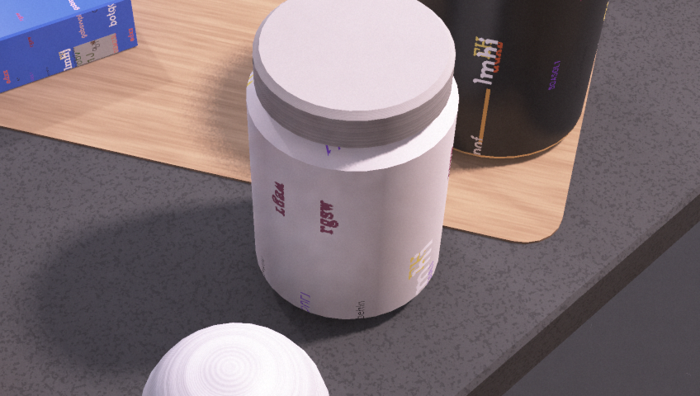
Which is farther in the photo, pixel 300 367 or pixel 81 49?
pixel 81 49

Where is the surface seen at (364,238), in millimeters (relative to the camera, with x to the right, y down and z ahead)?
(4, 13, 359)

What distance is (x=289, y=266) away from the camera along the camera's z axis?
0.379 meters

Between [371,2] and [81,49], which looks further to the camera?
[81,49]

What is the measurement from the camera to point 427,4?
0.409 metres

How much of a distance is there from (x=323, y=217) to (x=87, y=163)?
132mm

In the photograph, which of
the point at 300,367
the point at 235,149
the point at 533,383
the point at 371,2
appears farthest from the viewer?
the point at 533,383

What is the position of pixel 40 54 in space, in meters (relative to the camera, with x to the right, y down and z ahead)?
(-0.124, -0.057, 0.464)

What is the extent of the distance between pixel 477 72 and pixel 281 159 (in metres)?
0.102

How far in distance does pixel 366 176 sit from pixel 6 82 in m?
0.195

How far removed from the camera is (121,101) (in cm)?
46.5

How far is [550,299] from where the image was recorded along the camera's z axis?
0.407m

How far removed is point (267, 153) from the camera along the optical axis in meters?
0.347

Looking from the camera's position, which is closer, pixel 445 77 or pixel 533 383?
pixel 445 77

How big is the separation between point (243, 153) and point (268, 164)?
0.328 ft

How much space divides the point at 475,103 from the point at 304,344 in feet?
0.358

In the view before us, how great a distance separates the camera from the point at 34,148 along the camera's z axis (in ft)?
1.473

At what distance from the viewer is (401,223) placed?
0.359 m

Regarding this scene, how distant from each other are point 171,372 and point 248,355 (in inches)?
0.89

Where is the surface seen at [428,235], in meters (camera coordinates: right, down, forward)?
(0.026, 0.012, 0.377)

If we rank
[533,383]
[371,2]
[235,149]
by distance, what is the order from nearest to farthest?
[371,2] → [235,149] → [533,383]

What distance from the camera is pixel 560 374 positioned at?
139.0 cm

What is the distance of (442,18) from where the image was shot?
40.5 centimetres
